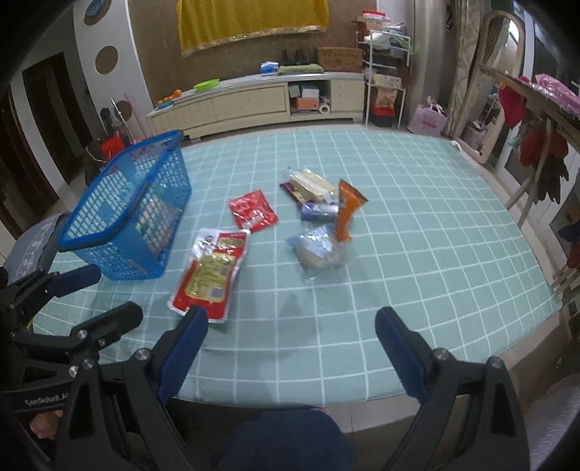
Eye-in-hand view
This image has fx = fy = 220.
(1) Splitting the image with a vertical line between the orange wrapper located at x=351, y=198 and the red packet located at x=252, y=213, is the orange wrapper in the left or right part?
Solution: right
(2) In a horizontally flipped copy of this image, which side of the orange wrapper would the red packet located at x=252, y=213 be on, right or left?
Solution: right
